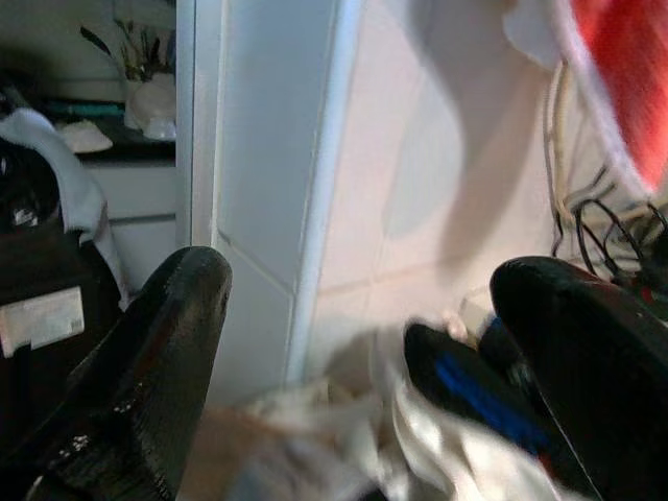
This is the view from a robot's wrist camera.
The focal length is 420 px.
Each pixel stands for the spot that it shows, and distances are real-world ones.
Q: Could you work out the distance between the spot at pixel <293, 316> and the spot at pixel <547, 152>?
A: 29.6 centimetres
Q: Could you work out the distance between the spot at pixel <315, 80> and the spot at pixel <510, 149>?
A: 21.3 centimetres
Q: Could you work out the distance between the spot at pixel <303, 20> and the spot at pixel <569, 334>?
A: 22.5 centimetres
Q: Need depth of the spot at pixel <510, 149> from the camera.
A: 37.2 centimetres
Q: How much distance separates the camera from the spot at pixel <303, 20>?
A: 23.8 centimetres
Q: depth from camera for the spot at pixel <547, 152>
A: 41.0 centimetres
